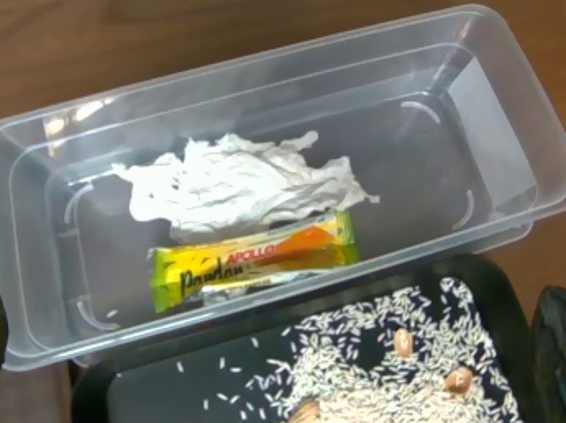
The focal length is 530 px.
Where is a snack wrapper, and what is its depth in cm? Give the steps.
Location: (197, 271)
Edge pixels: (152, 281), (353, 234)
Apparent span = √((353 − 152)² + (281 − 234)²) = 206 px
Actual span ≈ 13.3 cm
Depth = focal length × actual span / apparent span = 530 × 13.3 / 206 = 34.2 cm
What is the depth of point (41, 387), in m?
0.337
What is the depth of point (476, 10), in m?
0.324
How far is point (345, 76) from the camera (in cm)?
35.9
